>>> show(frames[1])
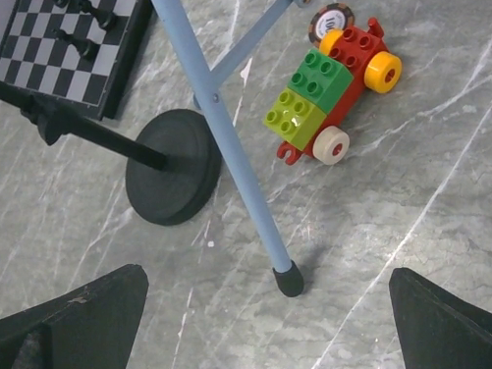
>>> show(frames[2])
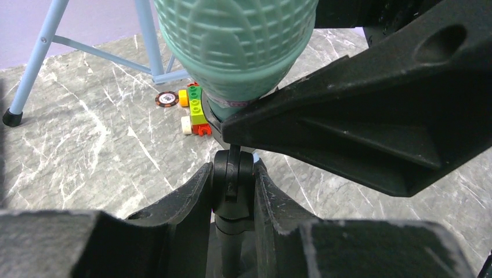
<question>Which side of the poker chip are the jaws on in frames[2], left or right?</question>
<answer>right</answer>
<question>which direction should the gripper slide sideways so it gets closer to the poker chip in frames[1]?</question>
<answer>right</answer>
